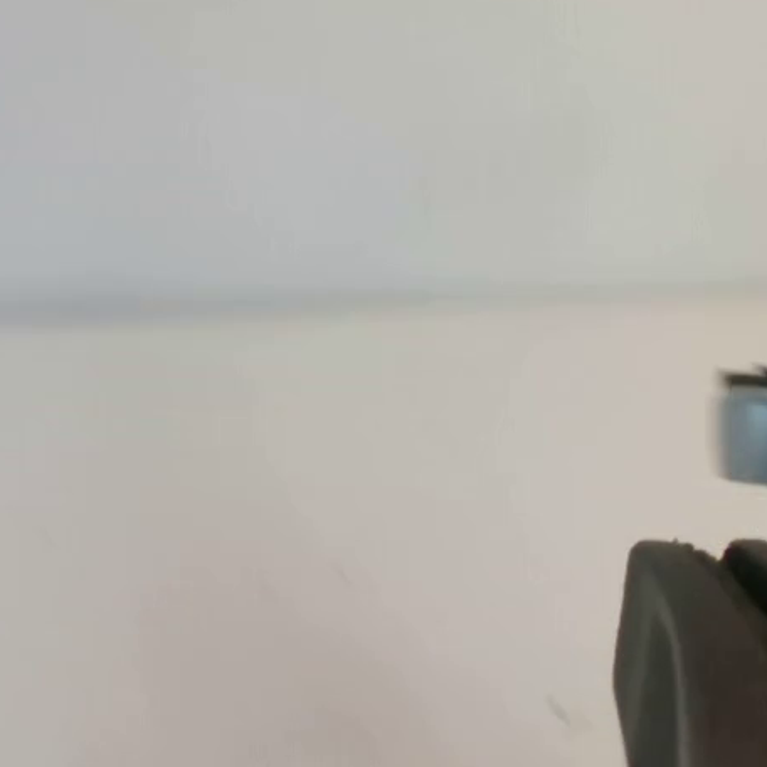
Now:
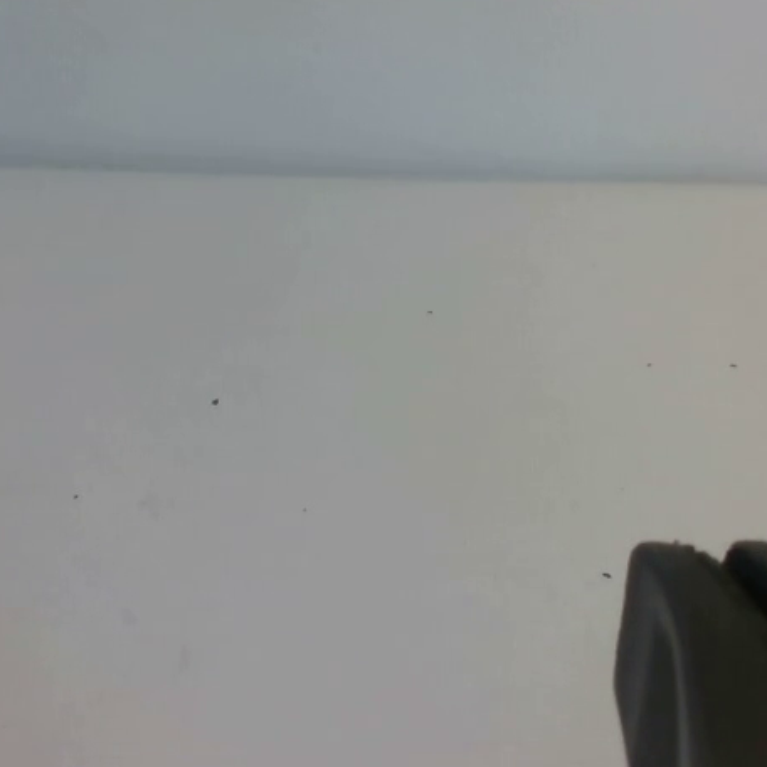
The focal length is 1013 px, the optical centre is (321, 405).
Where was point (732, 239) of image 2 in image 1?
[337, 385]
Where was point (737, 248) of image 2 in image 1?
[341, 395]
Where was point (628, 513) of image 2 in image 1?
[237, 763]
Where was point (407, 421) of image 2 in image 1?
[13, 669]
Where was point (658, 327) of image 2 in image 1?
[269, 505]
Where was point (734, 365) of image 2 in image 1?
[337, 549]
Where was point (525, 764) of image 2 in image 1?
out of view
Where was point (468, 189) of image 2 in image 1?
[83, 328]
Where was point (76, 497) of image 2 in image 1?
out of view
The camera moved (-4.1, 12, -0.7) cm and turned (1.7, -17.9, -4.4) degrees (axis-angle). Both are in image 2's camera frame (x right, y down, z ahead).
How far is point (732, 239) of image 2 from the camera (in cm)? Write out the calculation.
Match in image 1: (337, 385)
Lens distortion: small
Corrected for the turn = (337, 385) rotated by (-1.7, 17.9, 4.4) degrees = (666, 429)
Disparity in y = 429 − 239 = 190 px
Pixels from centre = 429 − 405 = 24 px
Depth = (focal length × move down − pixels from centre × move ahead) ÷ disparity = (1013 × 12 − 24 × (-0.7)) ÷ 190 = (12156 − (-16.8)) ÷ 190 = 12172.8 ÷ 190 = 64.1 cm
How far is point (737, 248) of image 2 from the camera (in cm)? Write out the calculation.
Match in image 1: (341, 395)
Lens distortion: small
Corrected for the turn = (341, 395) rotated by (-1.7, 17.9, 4.4) degrees = (670, 440)
Disparity in y = 440 − 248 = 192 px
Pixels from centre = 440 − 405 = 35 px
Depth = (focal length × move down − pixels from centre × move ahead) ÷ disparity = (1013 × 12 − 35 × (-0.7)) ÷ 192 = (12156 − (-24.5)) ÷ 192 = 12180.5 ÷ 192 = 63.4 cm
